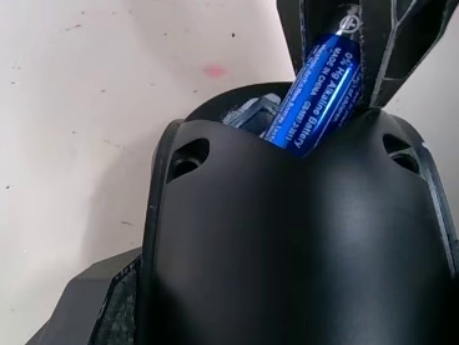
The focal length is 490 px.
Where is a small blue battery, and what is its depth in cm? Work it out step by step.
Pixel: (323, 96)
Edges: (303, 68), (358, 99)
Size in the image = √((358 − 303)² + (99 − 68)²) = 63 px
Actual size ≈ 1.2 cm
Depth = focal length × actual size ÷ size in the image = 490 × 1.2 ÷ 63 = 9.3 cm
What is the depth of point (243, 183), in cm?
9.3
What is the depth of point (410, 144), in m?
0.095
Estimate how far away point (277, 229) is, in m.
0.088
